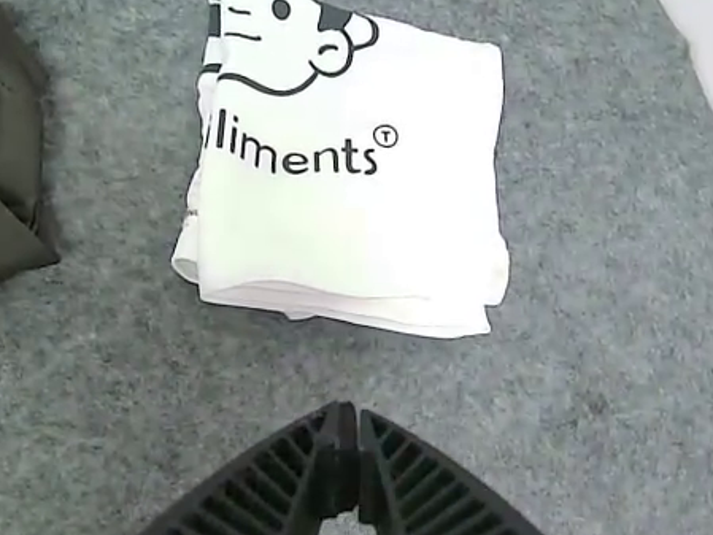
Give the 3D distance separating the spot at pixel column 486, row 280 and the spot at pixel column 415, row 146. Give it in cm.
Approximately 7 cm.
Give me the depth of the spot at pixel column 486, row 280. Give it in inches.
Approximately 13 in.
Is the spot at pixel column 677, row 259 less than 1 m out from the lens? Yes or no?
Yes.
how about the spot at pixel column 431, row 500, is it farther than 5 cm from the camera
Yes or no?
Yes.
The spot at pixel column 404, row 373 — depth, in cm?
Approximately 34 cm.
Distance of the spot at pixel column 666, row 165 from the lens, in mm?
Approximately 445 mm.
